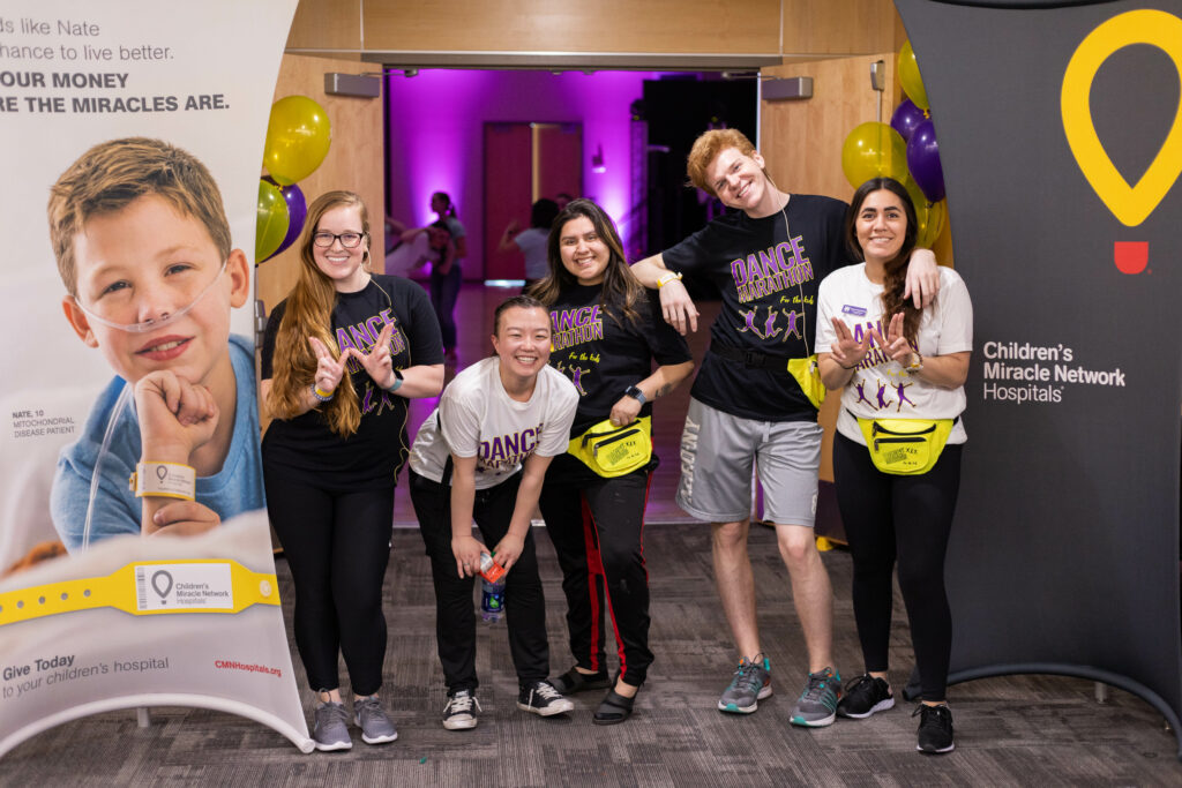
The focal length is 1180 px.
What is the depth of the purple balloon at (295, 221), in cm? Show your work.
Opposite edges: (296, 184), (284, 252)
Real span ≈ 25.6 cm
Span in the image = √((296 − 284)² + (252 − 184)²) = 69 px
Distance = focal length × real span ÷ span in the image = 1180 × 25.6 ÷ 69 = 437.8 cm
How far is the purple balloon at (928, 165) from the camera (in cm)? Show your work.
Opposite edges: (919, 122), (932, 202)
Real span ≈ 28.3 cm
Span in the image = √((932 − 919)² + (202 − 122)²) = 81 px
Distance = focal length × real span ÷ span in the image = 1180 × 28.3 ÷ 81 = 412.3 cm
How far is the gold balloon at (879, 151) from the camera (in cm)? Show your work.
Opposite edges: (857, 125), (857, 188)
Real span ≈ 23.7 cm
Span in the image = 188 − 125 = 63 px
Distance = focal length × real span ÷ span in the image = 1180 × 23.7 ÷ 63 = 443.9 cm
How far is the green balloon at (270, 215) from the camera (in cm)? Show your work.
Opposite edges: (264, 178), (258, 263)
Real span ≈ 29.8 cm
Span in the image = √((264 − 258)² + (263 − 178)²) = 85 px
Distance = focal length × real span ÷ span in the image = 1180 × 29.8 ÷ 85 = 413.7 cm
